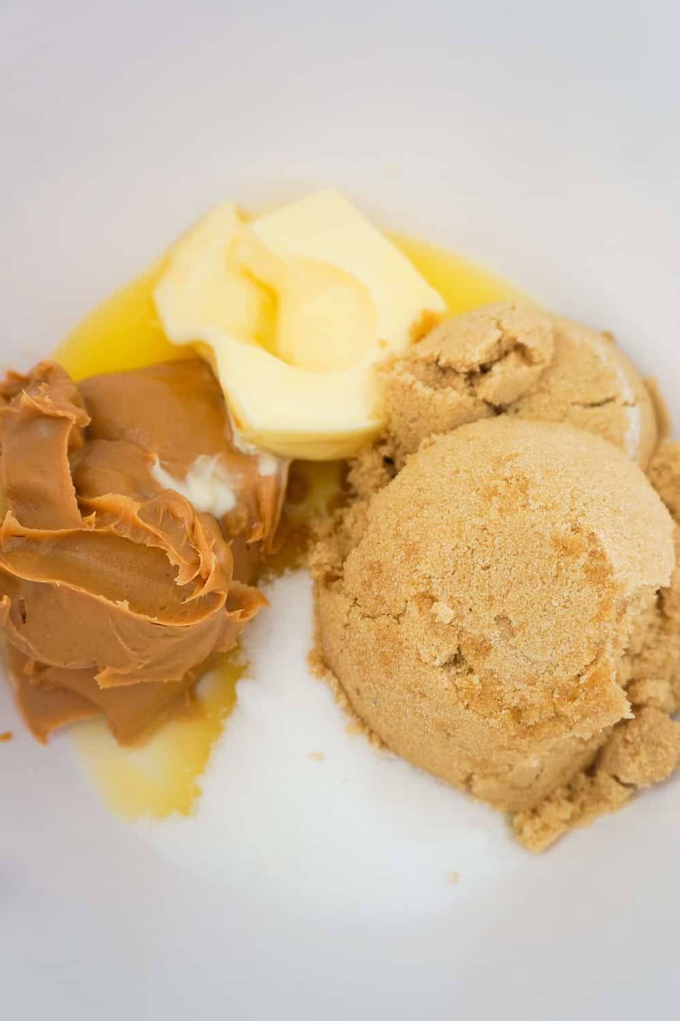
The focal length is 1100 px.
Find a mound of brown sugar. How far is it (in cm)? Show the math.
Position in the image: (518, 381)
Edge pixels: (385, 375), (644, 385)
Size in the image = sqrt((644 - 385)**2 + (385 - 375)**2) = 259 px
Actual size ~ 5.1 cm
Depth = focal length * actual size / size in the image = 1100 * 5.1 / 259 = 21.7 cm
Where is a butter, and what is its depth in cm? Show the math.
Position in the image: (295, 320)
Edge pixels: (214, 209), (379, 430)
Size in the image = sqrt((379 - 214)**2 + (430 - 209)**2) = 276 px
Actual size ~ 5.7 cm
Depth = focal length * actual size / size in the image = 1100 * 5.7 / 276 = 22.7 cm
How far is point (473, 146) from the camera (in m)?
0.238
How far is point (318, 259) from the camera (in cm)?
22.6
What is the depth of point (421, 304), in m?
0.229
